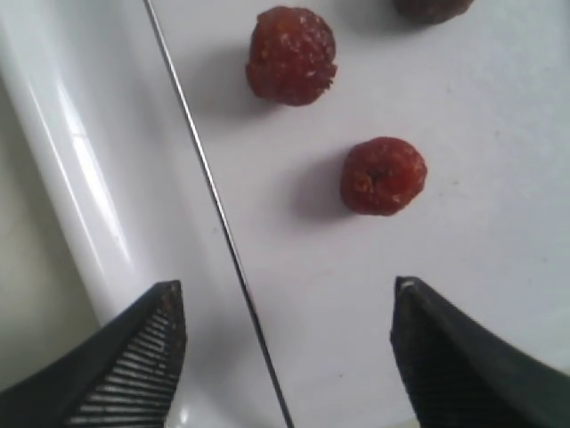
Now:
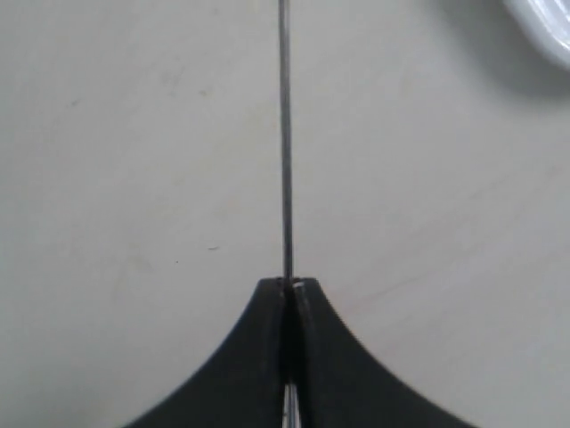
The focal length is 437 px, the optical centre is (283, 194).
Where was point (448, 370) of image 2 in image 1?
out of view
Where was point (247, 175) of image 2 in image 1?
out of view
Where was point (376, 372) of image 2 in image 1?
on the gripper
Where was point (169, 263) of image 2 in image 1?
out of view
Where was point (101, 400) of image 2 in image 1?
out of view
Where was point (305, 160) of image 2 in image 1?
out of view
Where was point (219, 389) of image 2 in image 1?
on the gripper
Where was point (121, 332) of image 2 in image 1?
out of view
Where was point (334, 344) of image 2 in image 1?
on the gripper
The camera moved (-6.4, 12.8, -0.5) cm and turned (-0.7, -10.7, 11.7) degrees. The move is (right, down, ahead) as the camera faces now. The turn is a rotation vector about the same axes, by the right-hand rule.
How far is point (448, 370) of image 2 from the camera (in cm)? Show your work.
Same point in image 1: out of view, so can't triangulate
Depth ~ 18.2 cm
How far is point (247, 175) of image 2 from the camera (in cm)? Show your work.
Same point in image 1: out of view, so can't triangulate
Depth ~ 18.0 cm
